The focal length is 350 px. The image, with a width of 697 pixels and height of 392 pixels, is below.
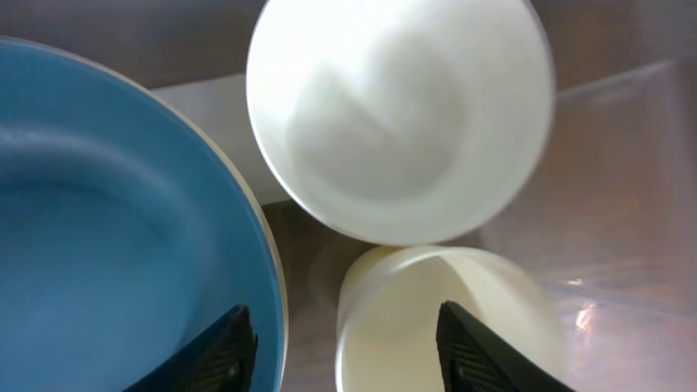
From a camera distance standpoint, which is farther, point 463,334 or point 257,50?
point 257,50

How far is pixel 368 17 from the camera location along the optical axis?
0.527 ft

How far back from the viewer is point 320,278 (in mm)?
198

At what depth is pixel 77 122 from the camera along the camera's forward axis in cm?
14.1

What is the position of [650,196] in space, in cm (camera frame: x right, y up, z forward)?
(19.7, 0.0, 22.9)

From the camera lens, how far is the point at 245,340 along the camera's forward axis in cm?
8.7

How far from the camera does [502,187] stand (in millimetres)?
145

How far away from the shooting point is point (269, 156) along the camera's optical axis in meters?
0.14

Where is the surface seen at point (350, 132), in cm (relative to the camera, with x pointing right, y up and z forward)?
(0.0, 3.4, 18.6)

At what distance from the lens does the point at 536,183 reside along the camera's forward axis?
218mm

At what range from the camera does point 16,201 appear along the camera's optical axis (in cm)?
15.3

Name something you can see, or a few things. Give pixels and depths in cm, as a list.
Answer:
- small cream cup (414,316): 19.8 cm
- cream bowl (403,109): 18.5 cm
- blue plate (109,218): 16.1 cm

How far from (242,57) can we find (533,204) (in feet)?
0.63

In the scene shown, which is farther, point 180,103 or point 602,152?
point 602,152

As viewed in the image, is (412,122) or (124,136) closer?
(124,136)

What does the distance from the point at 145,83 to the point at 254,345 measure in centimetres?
15.7

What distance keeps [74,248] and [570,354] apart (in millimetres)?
280

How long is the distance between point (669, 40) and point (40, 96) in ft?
1.15
